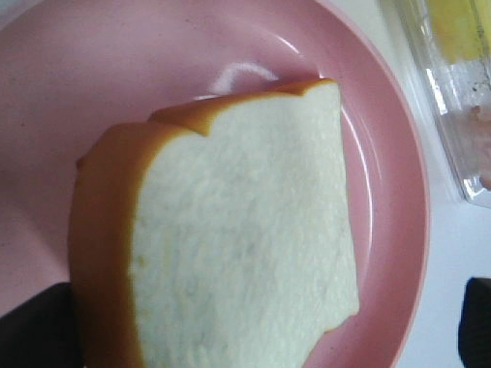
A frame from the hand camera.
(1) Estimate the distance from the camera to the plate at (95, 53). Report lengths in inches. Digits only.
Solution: 6.6
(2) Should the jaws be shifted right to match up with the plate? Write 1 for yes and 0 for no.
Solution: 0
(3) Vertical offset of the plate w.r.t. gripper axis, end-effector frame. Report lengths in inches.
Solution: 2.2 up
